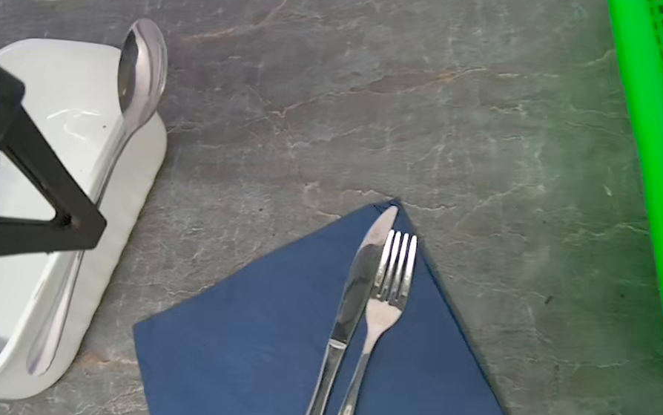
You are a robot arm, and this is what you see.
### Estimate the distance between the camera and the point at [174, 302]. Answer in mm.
That's 326 mm.

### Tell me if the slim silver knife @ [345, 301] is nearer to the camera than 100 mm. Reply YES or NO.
NO.

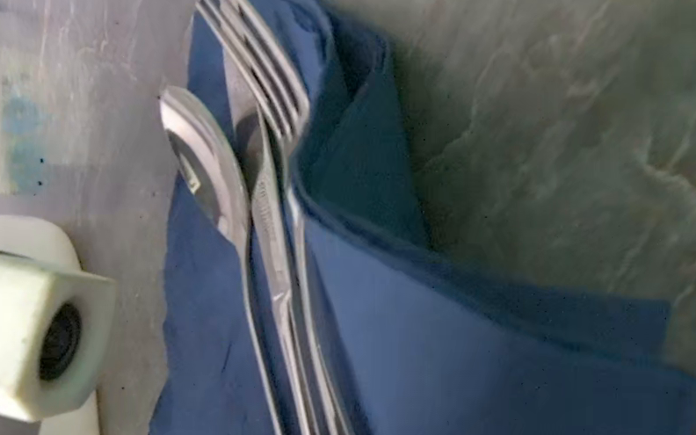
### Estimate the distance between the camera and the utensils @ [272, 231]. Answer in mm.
That's 175 mm.

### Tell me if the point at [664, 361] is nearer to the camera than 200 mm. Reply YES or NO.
YES.

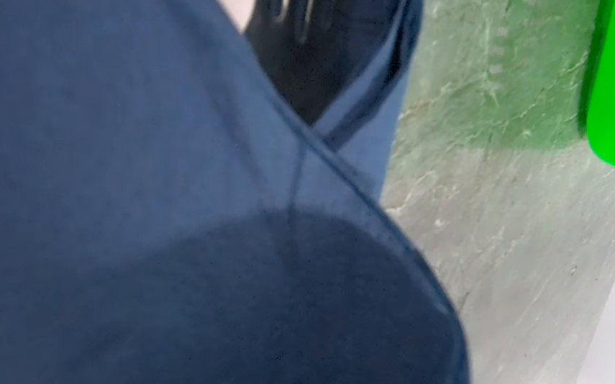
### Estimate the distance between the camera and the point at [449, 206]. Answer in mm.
That's 150 mm.

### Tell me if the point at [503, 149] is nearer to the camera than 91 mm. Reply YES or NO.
NO.

